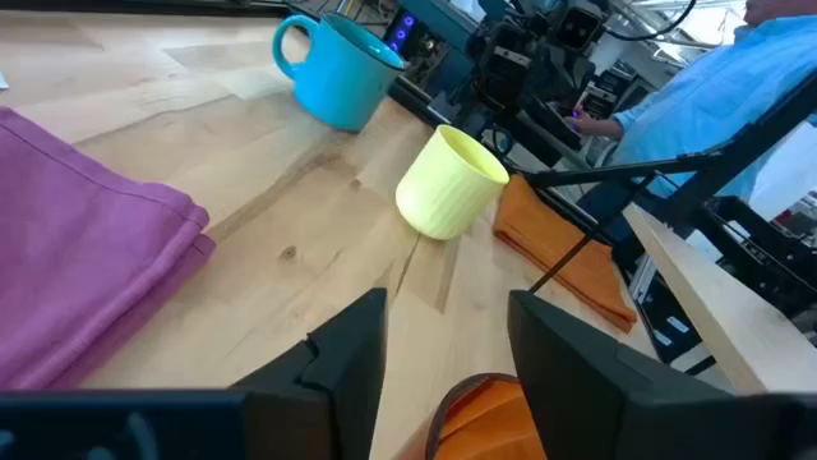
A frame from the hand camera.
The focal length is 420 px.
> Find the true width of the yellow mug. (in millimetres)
approximately 82 millimeters
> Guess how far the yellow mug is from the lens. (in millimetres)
approximately 386 millimeters
